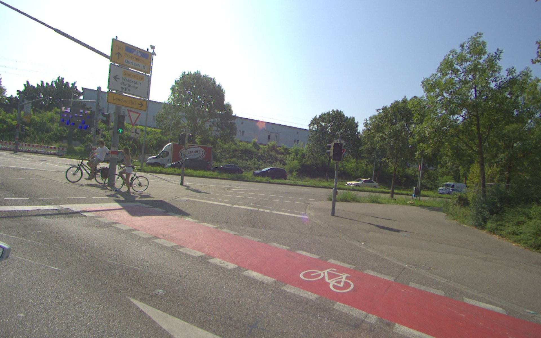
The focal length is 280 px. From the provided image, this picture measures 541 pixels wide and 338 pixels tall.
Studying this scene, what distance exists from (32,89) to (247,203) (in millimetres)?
67196

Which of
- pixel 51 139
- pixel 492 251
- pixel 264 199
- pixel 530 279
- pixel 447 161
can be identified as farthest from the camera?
pixel 51 139

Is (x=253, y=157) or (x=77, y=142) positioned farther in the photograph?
(x=253, y=157)

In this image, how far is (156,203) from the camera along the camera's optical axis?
9.38m

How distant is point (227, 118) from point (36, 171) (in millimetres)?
24914

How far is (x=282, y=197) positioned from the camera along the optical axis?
17.7 m

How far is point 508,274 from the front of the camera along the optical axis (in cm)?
585

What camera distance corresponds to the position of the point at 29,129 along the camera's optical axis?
123 ft

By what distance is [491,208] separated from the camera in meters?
11.4

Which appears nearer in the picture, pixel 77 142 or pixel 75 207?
pixel 75 207

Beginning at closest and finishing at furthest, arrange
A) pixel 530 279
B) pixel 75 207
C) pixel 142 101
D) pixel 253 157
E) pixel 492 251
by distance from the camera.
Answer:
pixel 530 279 → pixel 75 207 → pixel 492 251 → pixel 142 101 → pixel 253 157

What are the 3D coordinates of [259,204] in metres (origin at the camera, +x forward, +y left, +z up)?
(12.96, 0.56, -1.27)

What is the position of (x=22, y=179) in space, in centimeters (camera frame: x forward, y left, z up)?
(1123, 1008, -11)

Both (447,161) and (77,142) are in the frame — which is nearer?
(447,161)

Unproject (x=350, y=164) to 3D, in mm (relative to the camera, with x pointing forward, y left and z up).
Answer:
(58756, -16660, 2446)

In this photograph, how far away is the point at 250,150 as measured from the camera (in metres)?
53.0

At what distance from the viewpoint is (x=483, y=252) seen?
7.65 meters

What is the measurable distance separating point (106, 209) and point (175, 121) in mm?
34645

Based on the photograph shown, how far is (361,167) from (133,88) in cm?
5667

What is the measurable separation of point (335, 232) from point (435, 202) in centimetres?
2231

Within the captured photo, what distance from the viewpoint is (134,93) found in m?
12.3

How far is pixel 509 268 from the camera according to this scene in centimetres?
631

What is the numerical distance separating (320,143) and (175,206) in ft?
136
